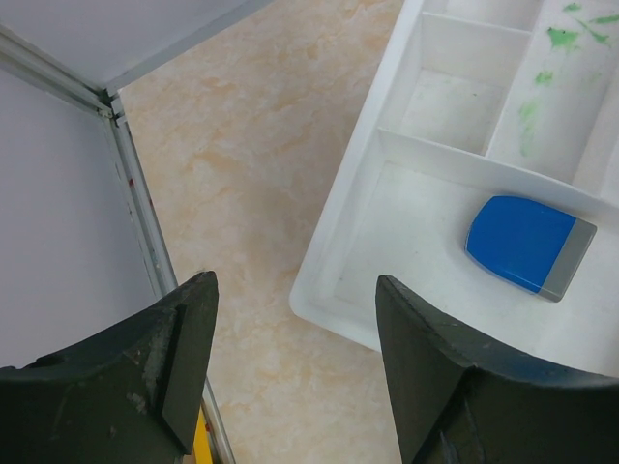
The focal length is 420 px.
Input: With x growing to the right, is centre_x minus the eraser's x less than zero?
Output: yes
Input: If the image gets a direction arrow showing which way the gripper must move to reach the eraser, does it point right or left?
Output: right
